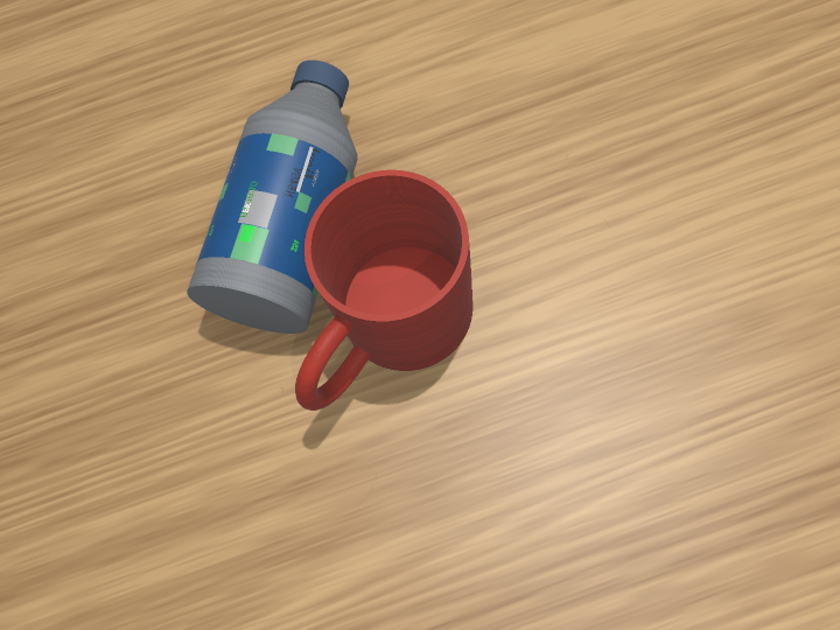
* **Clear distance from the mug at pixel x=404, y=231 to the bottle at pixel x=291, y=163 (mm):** 6
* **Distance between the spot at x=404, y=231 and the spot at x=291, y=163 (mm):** 67
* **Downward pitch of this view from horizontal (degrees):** 70
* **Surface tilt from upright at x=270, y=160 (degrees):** 89
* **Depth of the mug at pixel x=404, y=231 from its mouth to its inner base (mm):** 77
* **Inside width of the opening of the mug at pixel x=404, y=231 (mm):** 67
